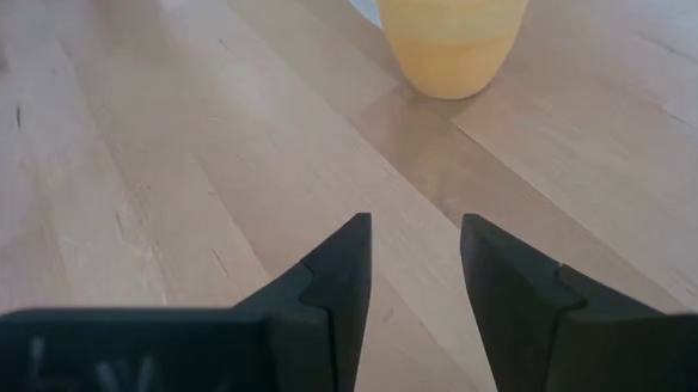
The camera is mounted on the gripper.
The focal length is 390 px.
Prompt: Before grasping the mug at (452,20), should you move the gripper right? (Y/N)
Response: Y

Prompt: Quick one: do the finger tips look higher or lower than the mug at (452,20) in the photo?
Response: lower

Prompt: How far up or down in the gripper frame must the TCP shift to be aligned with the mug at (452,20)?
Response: up by 6.0 centimetres

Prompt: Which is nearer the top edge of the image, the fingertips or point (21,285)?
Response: the fingertips

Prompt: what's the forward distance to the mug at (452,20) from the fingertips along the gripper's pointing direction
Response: 10.9 centimetres

